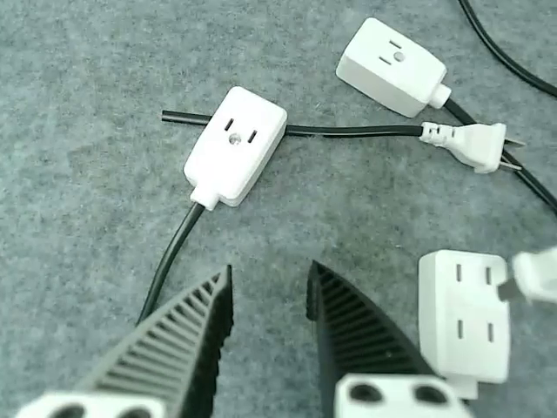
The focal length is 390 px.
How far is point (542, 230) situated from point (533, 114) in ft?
0.18

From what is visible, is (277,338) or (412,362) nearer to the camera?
(412,362)

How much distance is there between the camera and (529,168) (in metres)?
0.18

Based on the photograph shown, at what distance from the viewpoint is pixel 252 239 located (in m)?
0.16

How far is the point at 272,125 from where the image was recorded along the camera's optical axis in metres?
0.15

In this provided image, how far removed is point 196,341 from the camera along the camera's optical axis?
9.1cm

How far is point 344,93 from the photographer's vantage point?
0.598ft

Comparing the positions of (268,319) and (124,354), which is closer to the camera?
(124,354)

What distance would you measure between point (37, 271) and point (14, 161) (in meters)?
0.05

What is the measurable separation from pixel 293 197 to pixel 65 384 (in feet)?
0.38

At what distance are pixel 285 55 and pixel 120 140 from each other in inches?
3.31

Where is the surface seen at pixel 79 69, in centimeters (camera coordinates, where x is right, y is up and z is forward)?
(-8.5, 6.1, 17.6)

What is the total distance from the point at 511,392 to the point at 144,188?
17.0 cm

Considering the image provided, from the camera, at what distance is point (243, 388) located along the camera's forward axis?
6.03 inches

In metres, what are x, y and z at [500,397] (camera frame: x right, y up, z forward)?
(0.091, -0.076, 0.156)

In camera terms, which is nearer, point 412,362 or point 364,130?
point 412,362

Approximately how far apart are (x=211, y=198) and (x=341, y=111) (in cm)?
7.5

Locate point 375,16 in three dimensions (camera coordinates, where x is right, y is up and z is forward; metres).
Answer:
(0.050, 0.090, 0.189)

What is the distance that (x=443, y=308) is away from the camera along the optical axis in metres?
0.15

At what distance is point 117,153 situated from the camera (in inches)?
6.70

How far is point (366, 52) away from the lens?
167 mm
